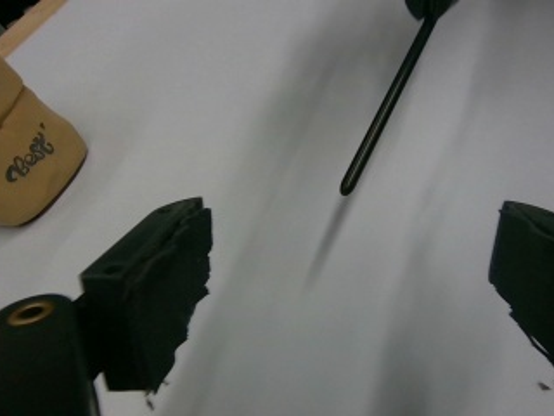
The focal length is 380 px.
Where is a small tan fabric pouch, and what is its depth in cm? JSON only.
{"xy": [4, 139], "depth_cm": 20.8}
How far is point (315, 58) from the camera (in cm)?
27.1
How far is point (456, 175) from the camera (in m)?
0.195
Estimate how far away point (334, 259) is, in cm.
18.3
